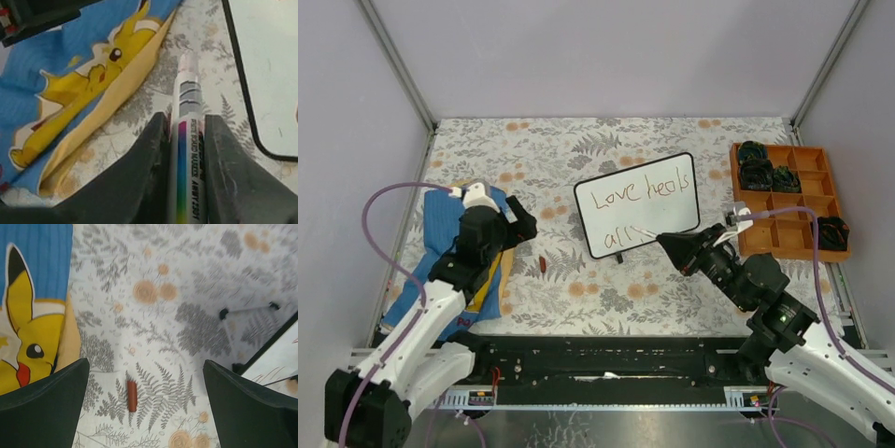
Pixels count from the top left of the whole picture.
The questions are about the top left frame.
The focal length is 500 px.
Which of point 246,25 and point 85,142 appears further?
point 85,142

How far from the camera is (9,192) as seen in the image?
2.023ft

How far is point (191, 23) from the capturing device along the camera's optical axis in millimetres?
598

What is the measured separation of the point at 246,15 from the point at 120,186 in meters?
0.298

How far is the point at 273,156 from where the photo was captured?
1.330 feet

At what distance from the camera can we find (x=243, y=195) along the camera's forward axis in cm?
8.5

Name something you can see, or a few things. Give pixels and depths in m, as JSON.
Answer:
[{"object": "marker", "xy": [186, 172], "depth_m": 0.117}]

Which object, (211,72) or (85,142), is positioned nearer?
(211,72)

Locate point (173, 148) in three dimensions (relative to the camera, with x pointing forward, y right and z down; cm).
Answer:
(12.9, 0.7, 0.9)

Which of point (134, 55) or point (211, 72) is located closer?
point (211, 72)

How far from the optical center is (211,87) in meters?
0.522

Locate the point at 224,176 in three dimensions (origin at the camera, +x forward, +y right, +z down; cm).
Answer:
(9.6, 1.5, 1.2)

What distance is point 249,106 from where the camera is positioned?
40.1 centimetres

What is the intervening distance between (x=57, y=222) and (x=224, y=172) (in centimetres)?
6.2

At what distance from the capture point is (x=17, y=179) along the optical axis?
23.57 inches

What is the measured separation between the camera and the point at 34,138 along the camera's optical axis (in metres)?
0.596

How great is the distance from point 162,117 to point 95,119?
433 mm

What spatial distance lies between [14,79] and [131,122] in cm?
23.8
